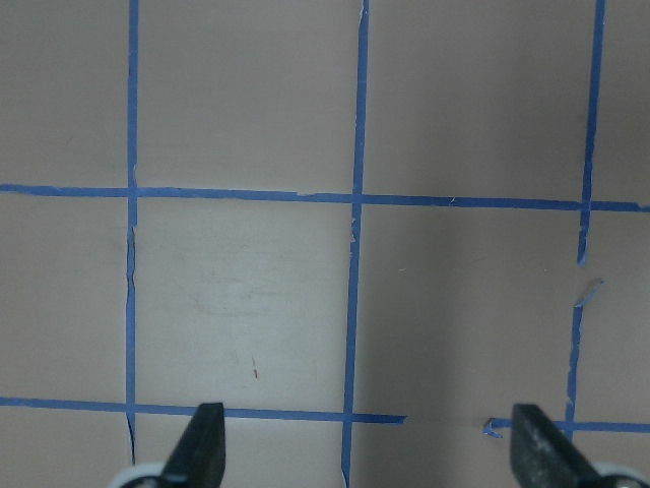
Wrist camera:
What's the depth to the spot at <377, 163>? 0.497 m.
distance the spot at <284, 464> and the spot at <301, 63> 0.434 m.
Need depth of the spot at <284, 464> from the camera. 0.523 m.
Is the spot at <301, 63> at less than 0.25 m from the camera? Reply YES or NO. NO.
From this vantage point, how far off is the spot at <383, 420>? 0.517 m.
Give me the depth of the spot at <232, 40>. 0.490 m.
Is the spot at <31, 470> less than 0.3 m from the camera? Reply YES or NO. NO.
